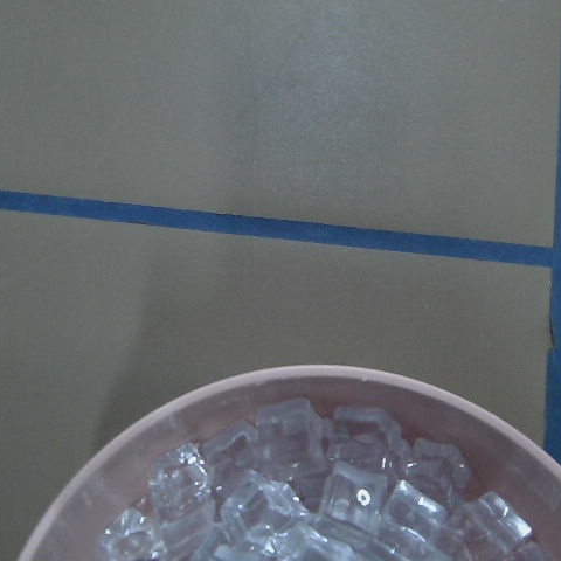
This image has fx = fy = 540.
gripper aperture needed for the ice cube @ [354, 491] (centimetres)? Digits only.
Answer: 2.2
